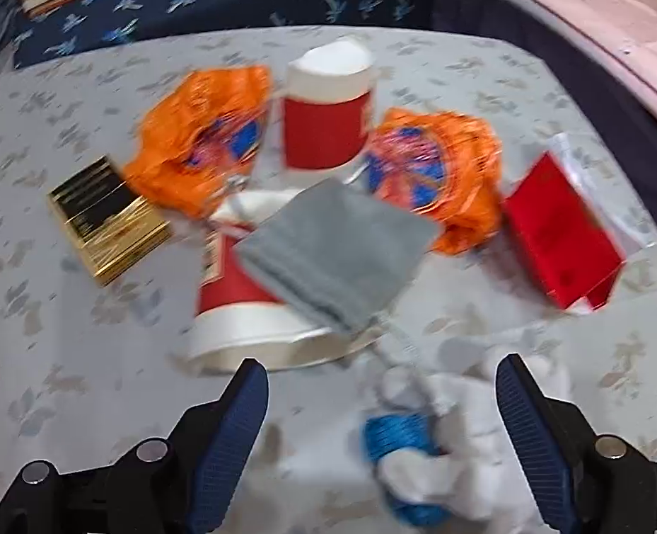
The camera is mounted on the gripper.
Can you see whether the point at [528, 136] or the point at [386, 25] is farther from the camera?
the point at [386, 25]
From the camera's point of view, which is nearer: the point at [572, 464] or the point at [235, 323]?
the point at [572, 464]
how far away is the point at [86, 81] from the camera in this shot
0.350 m
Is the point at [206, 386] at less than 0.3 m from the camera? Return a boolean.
true
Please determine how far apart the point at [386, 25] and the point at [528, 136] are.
0.519 m
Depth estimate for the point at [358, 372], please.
0.217 m
